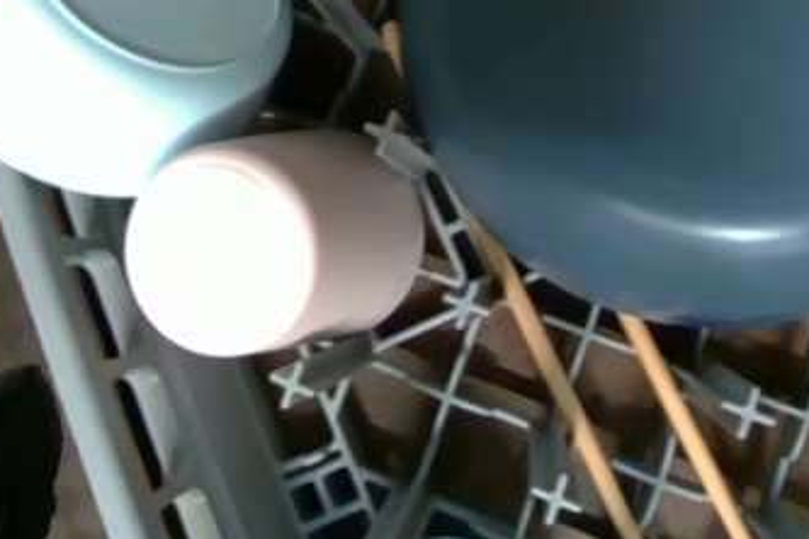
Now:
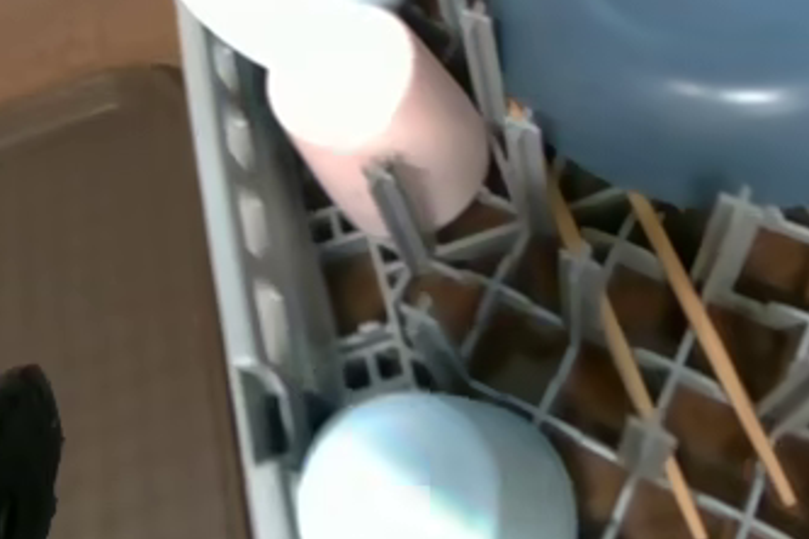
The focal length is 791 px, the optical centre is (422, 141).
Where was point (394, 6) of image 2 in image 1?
[275, 71]
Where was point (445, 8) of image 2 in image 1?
[344, 36]
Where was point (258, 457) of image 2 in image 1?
out of view
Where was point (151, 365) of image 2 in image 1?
[73, 488]
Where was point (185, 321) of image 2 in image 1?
hidden
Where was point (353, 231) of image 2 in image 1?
hidden
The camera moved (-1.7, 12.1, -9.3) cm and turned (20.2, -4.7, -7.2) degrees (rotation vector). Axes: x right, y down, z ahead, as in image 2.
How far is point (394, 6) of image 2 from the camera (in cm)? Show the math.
In image 1: (275, 71)
Lens distortion: small
Corrected for the turn = (275, 71) rotated by (-20.2, 4.7, 7.2) degrees = (331, 339)
Parallax in y = 339 - 6 = 333 px
Pixels from centre = 339 - 141 = 198 px
Depth = (focal length * move down - pixels from centre * move ahead) / parallax = (791 * 12.1 - 198 * (-9.3)) / 333 = (9571.1 - (-1841.4)) / 333 = 11412.5 / 333 = 34.3 cm
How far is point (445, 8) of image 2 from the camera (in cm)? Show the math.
In image 1: (344, 36)
Lens distortion: small
Corrected for the turn = (344, 36) rotated by (-20.2, 4.7, 7.2) degrees = (405, 313)
Parallax in y = 313 - 8 = 305 px
Pixels from centre = 313 - 141 = 172 px
Depth = (focal length * move down - pixels from centre * move ahead) / parallax = (791 * 12.1 - 172 * (-9.3)) / 305 = (9571.1 - (-1599.6)) / 305 = 11170.7 / 305 = 36.6 cm
